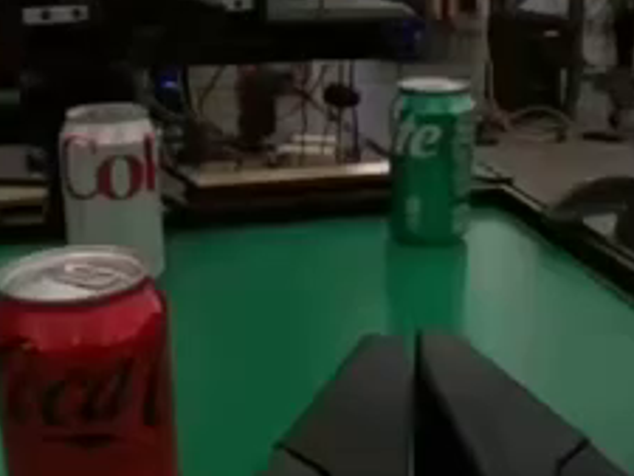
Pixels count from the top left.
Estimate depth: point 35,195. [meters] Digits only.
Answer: 0.767
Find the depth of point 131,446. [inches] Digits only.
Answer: 12.6
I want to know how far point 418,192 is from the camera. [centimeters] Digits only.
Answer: 70.6
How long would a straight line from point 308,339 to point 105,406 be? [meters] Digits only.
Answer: 0.261
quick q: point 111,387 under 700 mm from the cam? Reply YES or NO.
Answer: YES.
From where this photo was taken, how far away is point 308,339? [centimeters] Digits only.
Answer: 56.2
